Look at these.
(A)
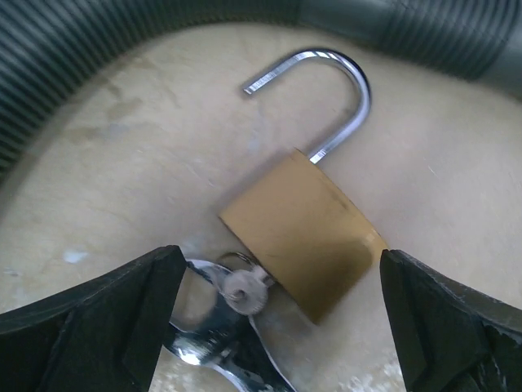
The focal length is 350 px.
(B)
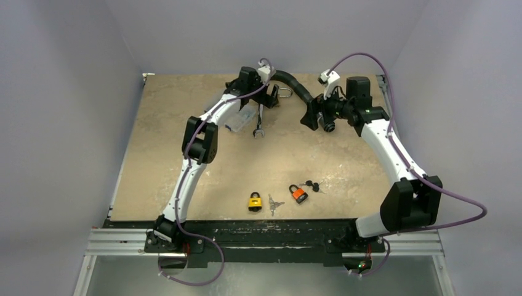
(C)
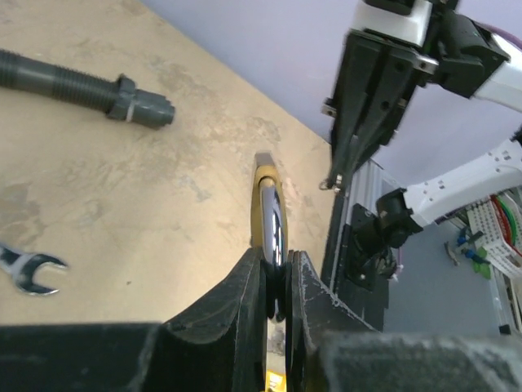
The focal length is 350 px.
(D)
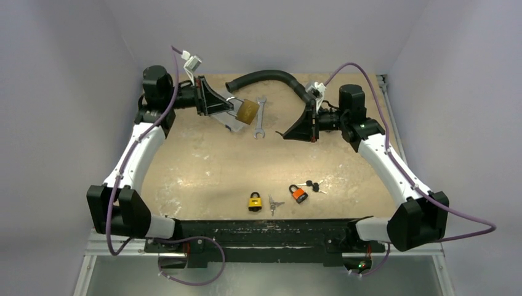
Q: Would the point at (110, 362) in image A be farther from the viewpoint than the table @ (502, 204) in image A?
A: Nope.
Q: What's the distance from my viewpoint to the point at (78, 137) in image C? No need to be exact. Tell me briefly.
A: Depth: 519 mm.
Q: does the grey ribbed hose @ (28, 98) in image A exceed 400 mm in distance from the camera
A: Nope.
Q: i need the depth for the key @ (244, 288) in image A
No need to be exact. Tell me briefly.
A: It's 163 mm away.
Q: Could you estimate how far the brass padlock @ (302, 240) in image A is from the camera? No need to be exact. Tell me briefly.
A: Depth: 161 mm.
